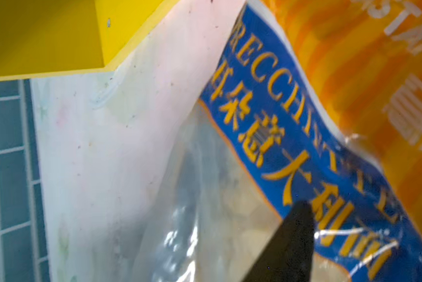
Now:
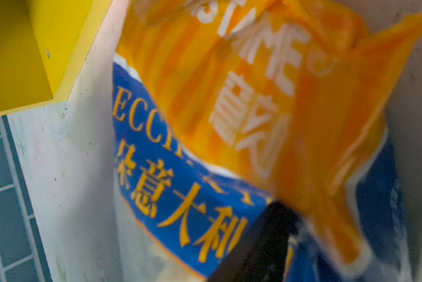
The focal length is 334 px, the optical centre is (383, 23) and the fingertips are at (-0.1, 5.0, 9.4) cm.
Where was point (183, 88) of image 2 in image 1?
[342, 67]
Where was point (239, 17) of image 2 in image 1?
[410, 24]
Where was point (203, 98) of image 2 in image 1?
[370, 85]
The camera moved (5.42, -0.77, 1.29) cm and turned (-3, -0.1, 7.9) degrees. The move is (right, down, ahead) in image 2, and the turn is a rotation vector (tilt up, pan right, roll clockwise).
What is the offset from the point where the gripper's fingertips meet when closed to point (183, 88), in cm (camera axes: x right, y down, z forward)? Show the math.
In image 1: (342, 67)
Lens distortion: small
Corrected for the turn = (342, 67) rotated by (3, 0.1, -7.9) degrees = (348, 54)
Shift in x = 348 - 183 = 165 px
Pixels from centre = 348 - 383 = -35 px
Depth = (focal length * move right - pixels from centre * move ahead) / shift = (334 * 5.42 - (-35) * 1.29) / 165 = (1810.28 - (-45.15)) / 165 = 1855.43 / 165 = 11.2 cm
Right of the camera = (x - centre x) * depth / focal length = (183 - 383) * 11.2 / 334 = -6.7 cm
Down from the camera = (y - centre y) * depth / focal length = (88 - 23) * 11.2 / 334 = 2.2 cm
Offset = (right, down, depth) - fingertips = (-6.7, 2.2, 11.2) - (-0.1, 5.0, 9.4) = (-6.6, -2.8, 1.8) cm
If I closed now, would that point be between the fingertips? no
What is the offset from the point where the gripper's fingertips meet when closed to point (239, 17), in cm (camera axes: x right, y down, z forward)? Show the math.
In image 1: (410, 24)
Lens distortion: small
Corrected for the turn = (410, 24) rotated by (3, 0.1, -7.9) degrees = (409, 3)
Shift in x = 409 - 239 = 170 px
Pixels from centre = 409 - 383 = 26 px
Depth = (focal length * move right - pixels from centre * move ahead) / shift = (334 * 5.42 - 26 * 1.29) / 170 = (1810.28 - 33.54) / 170 = 1776.74 / 170 = 10.5 cm
Right of the camera = (x - centre x) * depth / focal length = (239 - 383) * 10.5 / 334 = -4.5 cm
Down from the camera = (y - centre y) * depth / focal length = (17 - 23) * 10.5 / 334 = -0.2 cm
Offset = (right, down, depth) - fingertips = (-4.5, -0.2, 10.5) - (-0.1, 5.0, 9.4) = (-4.4, -5.2, 1.1) cm
If I closed now, would that point be between the fingertips? no
